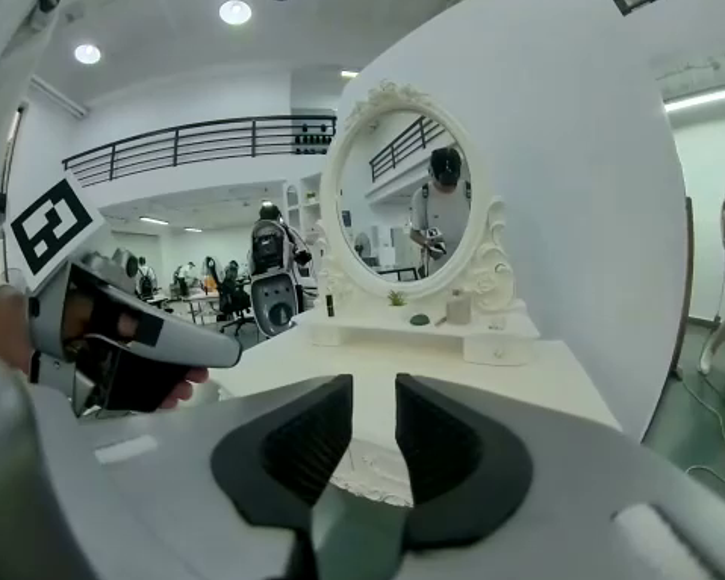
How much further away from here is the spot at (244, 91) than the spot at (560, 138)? 2.62 metres
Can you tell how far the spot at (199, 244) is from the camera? 4.77 metres
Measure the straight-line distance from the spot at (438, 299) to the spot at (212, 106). 5.03 metres
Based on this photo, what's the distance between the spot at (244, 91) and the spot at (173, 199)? 2.44 metres
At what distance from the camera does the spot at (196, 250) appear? 4.75 metres
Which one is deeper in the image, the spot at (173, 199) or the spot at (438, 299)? the spot at (173, 199)
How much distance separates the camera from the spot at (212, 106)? 2.98 metres
